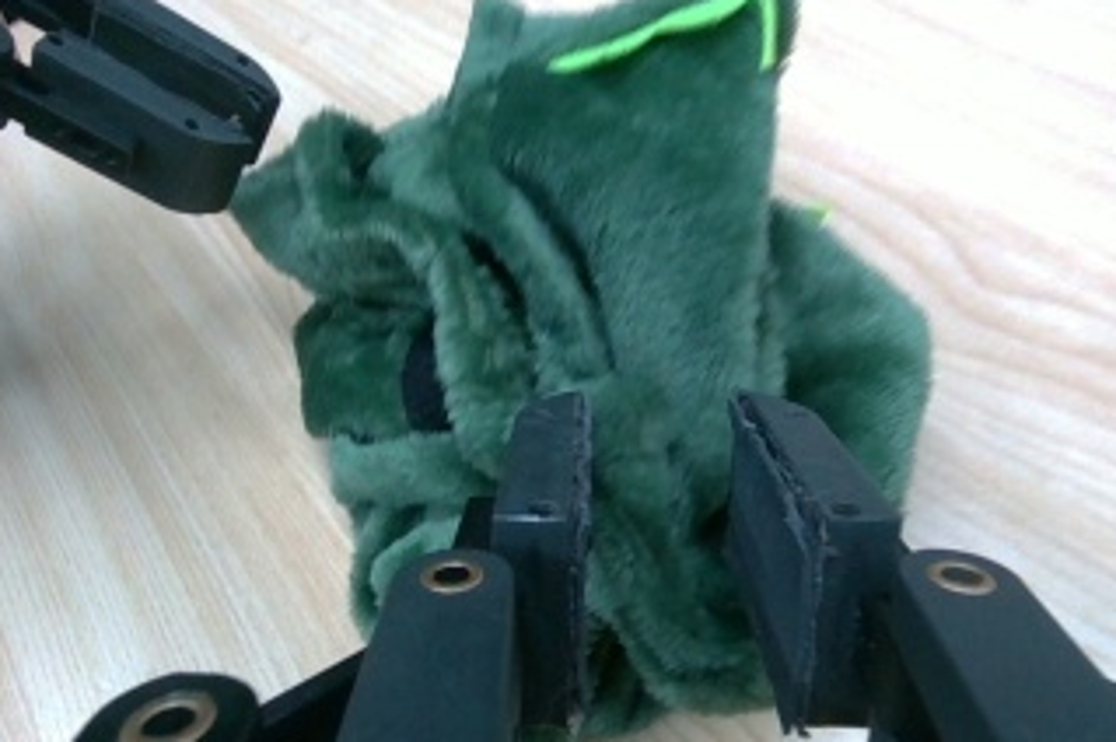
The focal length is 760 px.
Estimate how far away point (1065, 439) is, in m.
0.167
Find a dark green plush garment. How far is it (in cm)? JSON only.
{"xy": [551, 229], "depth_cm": 12.8}
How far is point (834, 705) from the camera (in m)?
0.077
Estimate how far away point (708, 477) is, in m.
0.111
